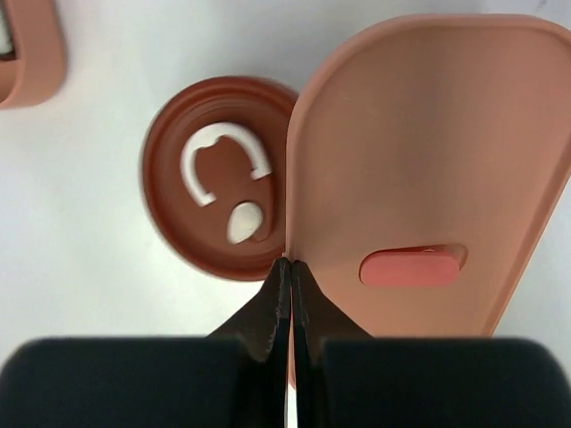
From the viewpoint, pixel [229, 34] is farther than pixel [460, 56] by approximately thirteen centimetres.
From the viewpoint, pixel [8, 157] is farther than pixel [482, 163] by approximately eighteen centimetres.
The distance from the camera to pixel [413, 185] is fifteen centimetres.
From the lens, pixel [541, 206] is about fifteen centimetres away.
